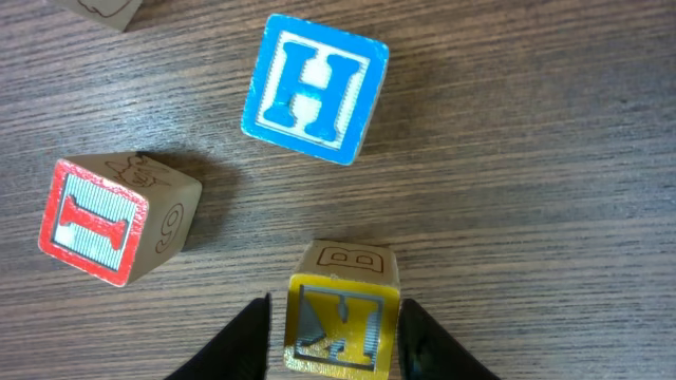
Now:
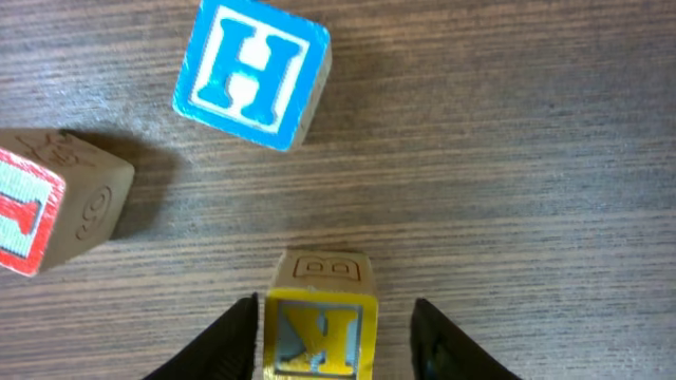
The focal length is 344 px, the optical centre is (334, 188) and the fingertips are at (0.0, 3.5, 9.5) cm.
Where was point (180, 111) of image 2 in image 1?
[248, 132]
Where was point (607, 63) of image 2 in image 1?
out of view
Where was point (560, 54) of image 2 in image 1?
[633, 45]
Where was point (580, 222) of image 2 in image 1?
[663, 224]
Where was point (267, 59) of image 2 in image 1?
[329, 78]
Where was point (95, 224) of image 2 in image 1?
[170, 238]
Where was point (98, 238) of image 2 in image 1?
[172, 250]
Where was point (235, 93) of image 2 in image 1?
[298, 112]
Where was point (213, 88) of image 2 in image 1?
[278, 108]
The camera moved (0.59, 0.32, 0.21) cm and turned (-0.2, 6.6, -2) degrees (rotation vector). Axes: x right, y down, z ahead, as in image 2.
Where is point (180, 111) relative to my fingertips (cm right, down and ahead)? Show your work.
Match in image 1: (248, 132)
Lens distortion: small, but there's too little parallax to triangulate reliably
Depth ≈ 8.5 cm
Right of the camera = (x − centre x) × depth ÷ focal length = (180 − 334) × 8.5 ÷ 344 = -3.8 cm
Down from the camera = (y − centre y) × depth ÷ focal length = (111 − 188) × 8.5 ÷ 344 = -1.9 cm
From the fingertips = (right, down, depth) − fingertips = (-3.8, -1.9, 8.5) − (0.0, 3.5, 9.5) = (-3.8, -5.4, -1.0) cm
Between the fingers? no
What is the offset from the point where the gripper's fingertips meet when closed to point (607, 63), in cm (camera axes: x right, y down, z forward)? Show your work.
Match in image 1: out of view, so can't triangulate
Depth ≈ 11.0 cm
Right of the camera ≈ 8.9 cm
Down from the camera ≈ -4.1 cm
From the fingertips = (right, down, depth) − fingertips = (8.9, -4.1, 11.0) − (0.0, 3.5, 9.5) = (8.9, -7.6, 1.5) cm
Between the fingers? no
